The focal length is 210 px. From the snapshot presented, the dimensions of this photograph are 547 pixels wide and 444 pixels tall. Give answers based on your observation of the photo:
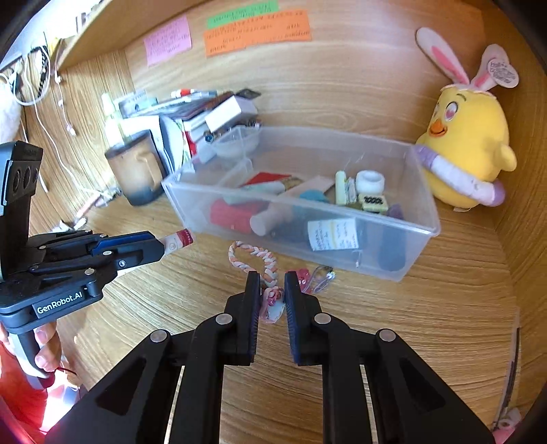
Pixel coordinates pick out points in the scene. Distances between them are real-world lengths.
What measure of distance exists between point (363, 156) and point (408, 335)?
221mm

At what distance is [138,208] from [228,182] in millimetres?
178

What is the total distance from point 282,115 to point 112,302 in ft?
1.331

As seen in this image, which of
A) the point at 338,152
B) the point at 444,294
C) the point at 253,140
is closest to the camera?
the point at 444,294

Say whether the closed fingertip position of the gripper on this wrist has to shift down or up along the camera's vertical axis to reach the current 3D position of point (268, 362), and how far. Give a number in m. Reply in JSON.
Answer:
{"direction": "down", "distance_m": 0.067}

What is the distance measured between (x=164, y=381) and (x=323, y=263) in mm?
171

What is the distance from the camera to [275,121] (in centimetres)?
37.3

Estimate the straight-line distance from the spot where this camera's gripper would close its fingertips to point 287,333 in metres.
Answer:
0.057

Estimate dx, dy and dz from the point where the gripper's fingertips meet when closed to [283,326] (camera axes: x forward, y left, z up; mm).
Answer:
(30, -10, -45)

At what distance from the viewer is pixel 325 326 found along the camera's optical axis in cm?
7.2

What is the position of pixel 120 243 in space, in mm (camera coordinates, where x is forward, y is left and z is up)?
(142, 123, -14)

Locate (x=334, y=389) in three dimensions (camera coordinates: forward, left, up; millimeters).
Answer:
(43, -18, -45)

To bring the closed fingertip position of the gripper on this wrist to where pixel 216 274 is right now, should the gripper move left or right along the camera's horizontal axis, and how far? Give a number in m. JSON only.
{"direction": "left", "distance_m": 0.055}

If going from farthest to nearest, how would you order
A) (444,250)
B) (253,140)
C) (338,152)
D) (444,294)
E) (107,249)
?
(253,140) > (338,152) > (444,250) > (444,294) > (107,249)

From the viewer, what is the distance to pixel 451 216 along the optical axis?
209 millimetres

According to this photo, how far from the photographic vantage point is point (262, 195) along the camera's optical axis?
16.3cm

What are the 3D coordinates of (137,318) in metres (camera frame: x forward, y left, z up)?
(0.173, 0.137, -0.096)

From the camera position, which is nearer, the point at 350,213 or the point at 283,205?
the point at 350,213

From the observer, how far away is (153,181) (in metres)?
0.307

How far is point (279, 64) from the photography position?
0.291 metres

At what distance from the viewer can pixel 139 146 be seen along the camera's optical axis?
0.265 meters

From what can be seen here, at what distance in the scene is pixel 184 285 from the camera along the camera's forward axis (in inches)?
7.89

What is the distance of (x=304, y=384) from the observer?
4.77 inches

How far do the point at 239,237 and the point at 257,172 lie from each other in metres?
0.148

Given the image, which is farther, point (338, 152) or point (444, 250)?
point (338, 152)

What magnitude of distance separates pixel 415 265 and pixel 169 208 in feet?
1.118
